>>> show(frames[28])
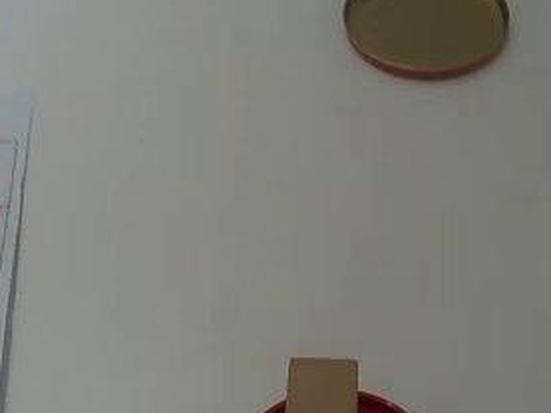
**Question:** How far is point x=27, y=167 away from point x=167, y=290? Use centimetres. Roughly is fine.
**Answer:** 8 centimeters.

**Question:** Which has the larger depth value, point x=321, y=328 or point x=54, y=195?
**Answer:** Point x=54, y=195.

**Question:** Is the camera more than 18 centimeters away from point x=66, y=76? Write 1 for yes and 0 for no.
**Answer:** 1

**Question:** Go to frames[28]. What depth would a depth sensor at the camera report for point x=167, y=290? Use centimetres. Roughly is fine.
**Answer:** 26 centimeters.

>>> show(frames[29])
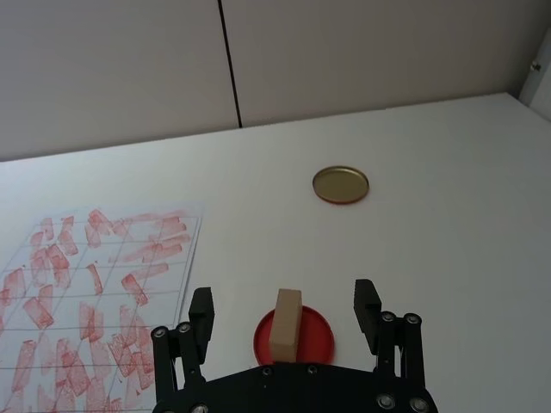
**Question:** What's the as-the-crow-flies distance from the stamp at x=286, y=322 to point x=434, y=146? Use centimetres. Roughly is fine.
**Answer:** 33 centimeters.

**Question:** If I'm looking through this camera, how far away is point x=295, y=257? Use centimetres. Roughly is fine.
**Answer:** 34 centimeters.

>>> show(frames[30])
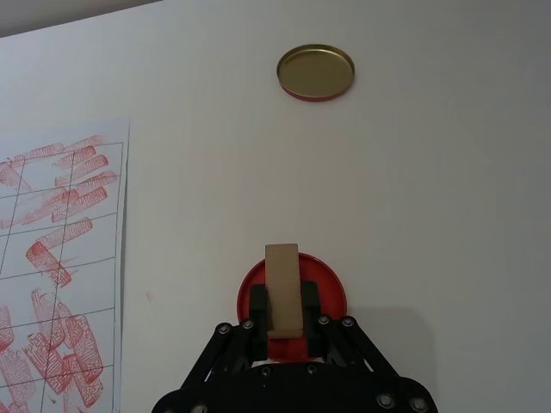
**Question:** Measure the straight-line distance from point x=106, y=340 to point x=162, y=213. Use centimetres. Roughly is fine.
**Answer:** 9 centimeters.

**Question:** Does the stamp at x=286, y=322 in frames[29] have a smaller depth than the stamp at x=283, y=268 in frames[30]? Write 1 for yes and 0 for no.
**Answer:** 0

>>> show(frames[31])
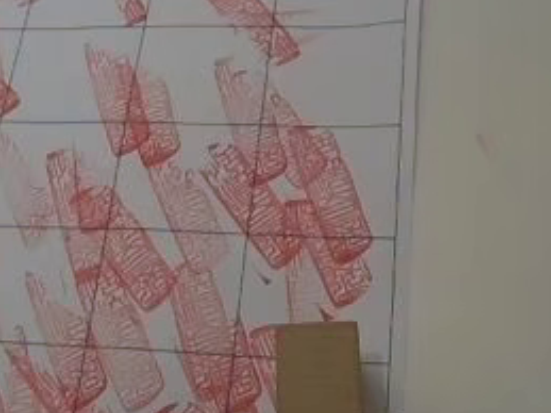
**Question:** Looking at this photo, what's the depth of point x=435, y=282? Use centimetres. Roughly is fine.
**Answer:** 21 centimeters.

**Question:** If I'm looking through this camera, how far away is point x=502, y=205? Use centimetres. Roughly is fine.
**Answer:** 22 centimeters.

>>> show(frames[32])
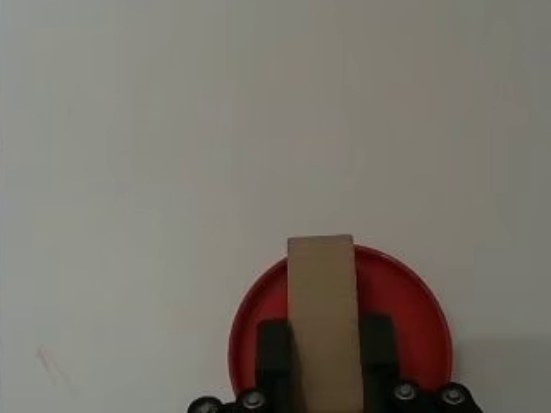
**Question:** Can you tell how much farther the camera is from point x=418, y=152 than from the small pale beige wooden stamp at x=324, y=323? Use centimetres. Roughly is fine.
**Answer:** 6 centimeters.

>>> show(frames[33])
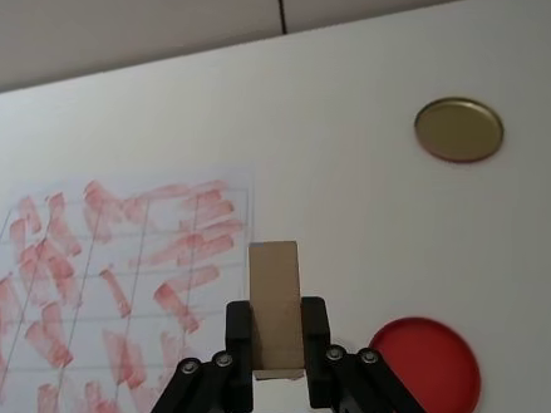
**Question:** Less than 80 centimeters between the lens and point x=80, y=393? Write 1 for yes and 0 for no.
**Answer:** 1

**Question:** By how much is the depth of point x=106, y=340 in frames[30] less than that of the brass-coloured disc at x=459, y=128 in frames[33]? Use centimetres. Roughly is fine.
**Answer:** 19 centimeters.

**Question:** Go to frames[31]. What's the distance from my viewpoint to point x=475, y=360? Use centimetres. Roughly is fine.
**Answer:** 20 centimeters.

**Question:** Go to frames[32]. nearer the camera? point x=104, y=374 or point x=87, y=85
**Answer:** Point x=104, y=374.

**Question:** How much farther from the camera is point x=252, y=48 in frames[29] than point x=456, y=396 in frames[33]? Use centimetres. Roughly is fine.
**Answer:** 17 centimeters.

